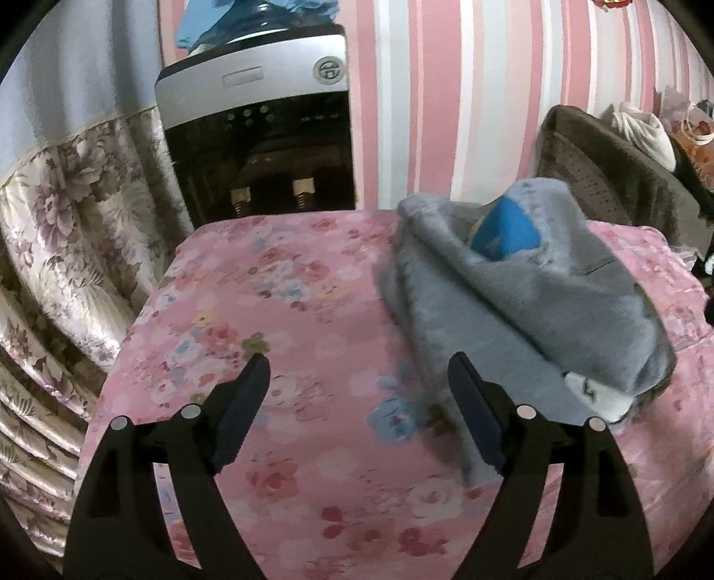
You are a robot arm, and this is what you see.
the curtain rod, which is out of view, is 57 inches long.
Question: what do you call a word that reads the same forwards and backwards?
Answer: it's called a palindrome.

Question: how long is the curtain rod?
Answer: 57 inches

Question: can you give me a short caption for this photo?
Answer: two black grippers reach over a pink floral surface with a crumpled grey garment on it.

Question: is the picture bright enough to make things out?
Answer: yes, it's well lit

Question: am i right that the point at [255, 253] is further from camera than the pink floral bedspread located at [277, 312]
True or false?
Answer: True.

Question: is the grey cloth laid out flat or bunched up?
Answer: it's loosely bunched and folded over itself.

